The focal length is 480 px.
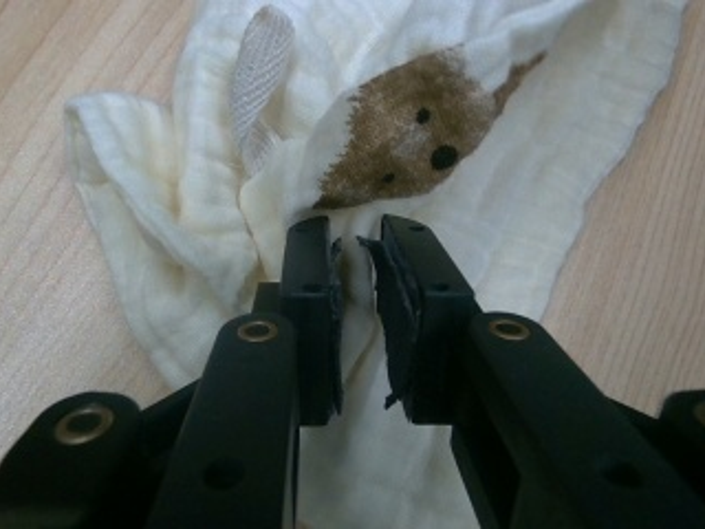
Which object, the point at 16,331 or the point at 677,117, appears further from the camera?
the point at 677,117

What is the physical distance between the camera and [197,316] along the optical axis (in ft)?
0.32

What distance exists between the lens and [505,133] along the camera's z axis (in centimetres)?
13.8

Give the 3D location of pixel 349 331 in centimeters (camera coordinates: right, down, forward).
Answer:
(-0.1, 1.4, 10.3)

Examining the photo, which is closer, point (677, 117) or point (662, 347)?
point (662, 347)

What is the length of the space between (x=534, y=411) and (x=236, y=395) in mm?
36

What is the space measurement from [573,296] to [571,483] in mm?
89

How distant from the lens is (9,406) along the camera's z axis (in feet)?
0.32

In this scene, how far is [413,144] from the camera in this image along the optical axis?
10.1 cm

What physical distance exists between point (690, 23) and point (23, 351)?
0.723ft

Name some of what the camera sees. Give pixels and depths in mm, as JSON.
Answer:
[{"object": "cloth", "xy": [219, 221], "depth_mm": 102}]

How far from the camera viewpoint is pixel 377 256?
0.332 ft

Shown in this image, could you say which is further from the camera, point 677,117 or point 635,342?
point 677,117

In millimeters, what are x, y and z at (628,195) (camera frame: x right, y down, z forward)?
(78, -20, 141)

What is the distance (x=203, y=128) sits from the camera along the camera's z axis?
108mm

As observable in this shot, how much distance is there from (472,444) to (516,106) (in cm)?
10.5

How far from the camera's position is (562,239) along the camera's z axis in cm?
13.2

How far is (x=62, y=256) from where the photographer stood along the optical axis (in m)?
0.11
